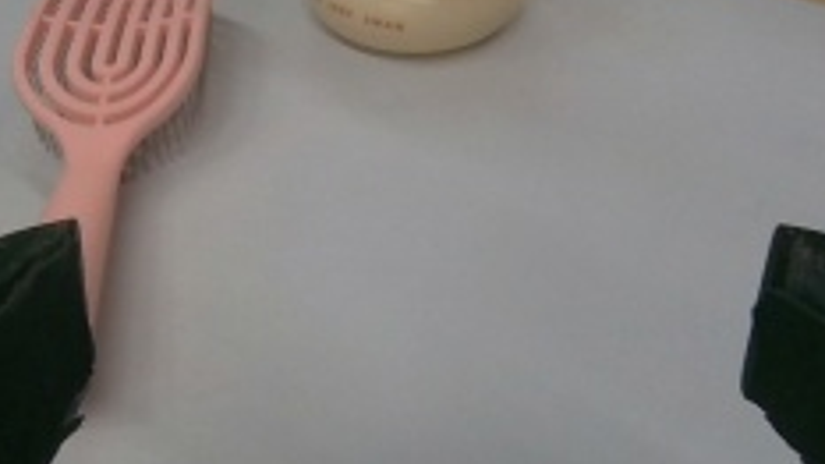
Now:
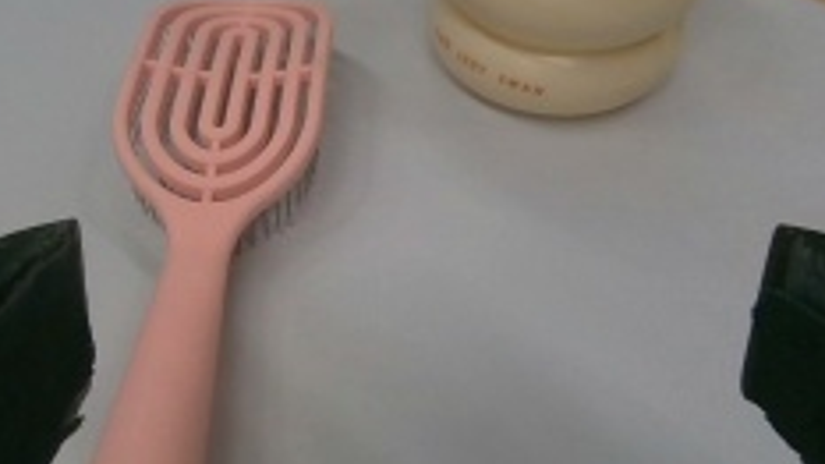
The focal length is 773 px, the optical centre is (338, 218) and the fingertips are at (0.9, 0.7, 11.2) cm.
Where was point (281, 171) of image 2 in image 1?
[165, 95]
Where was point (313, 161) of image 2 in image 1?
[197, 90]
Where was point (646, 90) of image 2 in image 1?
[497, 26]
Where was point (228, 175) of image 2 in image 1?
[118, 102]
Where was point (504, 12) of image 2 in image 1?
out of view
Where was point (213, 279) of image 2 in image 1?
[103, 187]
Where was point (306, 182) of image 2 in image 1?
[195, 114]
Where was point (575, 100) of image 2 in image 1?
[432, 35]
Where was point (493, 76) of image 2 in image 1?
[359, 18]
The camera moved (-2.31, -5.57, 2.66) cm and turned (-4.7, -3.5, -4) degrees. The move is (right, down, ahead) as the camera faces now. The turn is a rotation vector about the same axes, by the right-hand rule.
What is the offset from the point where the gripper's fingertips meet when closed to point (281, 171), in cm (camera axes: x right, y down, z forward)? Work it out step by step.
Same point in image 1: (165, 95)
Lens distortion: small
Without the rotation = (165, 95) rotated by (4.7, 3.5, 4) degrees = (223, 21)
Parallax in y = 21 − 171 = -150 px
Pixels from centre = 21 − 218 = -197 px
Depth = (focal length × move down − pixels from centre × move ahead) / parallax = (773 × (-5.57) − (-197) × 2.66) / (-150) = (-4305.61 − (-524.02)) / (-150) = -3781.59 / (-150) = 25.2 cm
Right of the camera = (x − centre x) × depth / focal length = (281 − 338) × 25.2 / 773 = -1.9 cm
Down from the camera = (y − centre y) × depth / focal length = (171 − 218) × 25.2 / 773 = -1.5 cm
Offset = (right, down, depth) − fingertips = (-1.9, -1.5, 25.2) − (0.9, 0.7, 11.2) = (-2.8, -2.2, 14.0) cm
Between the fingers? no
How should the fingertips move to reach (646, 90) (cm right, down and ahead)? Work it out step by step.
Same point in image 1: (497, 26)
Lens distortion: small
Without the rotation = (497, 26) rotated by (4.7, 3.5, 4) degrees = (567, -33)
Parallax in y = -33 − 90 = -123 px
Pixels from centre = -33 − 218 = -251 px
Depth = (focal length × move down − pixels from centre × move ahead) / parallax = (773 × (-5.57) − (-251) × 2.66) / (-123) = (-4305.61 − (-667.66)) / (-123) = -3637.95 / (-123) = 29.6 cm
Right of the camera = (x − centre x) × depth / focal length = (646 − 338) × 29.6 / 773 = 11.8 cm
Down from the camera = (y − centre y) × depth / focal length = (90 − 218) × 29.6 / 773 = -4.9 cm
Offset = (right, down, depth) − fingertips = (11.8, -4.9, 29.6) − (0.9, 0.7, 11.2) = (10.9, -5.6, 18.4) cm
Between the fingers? no
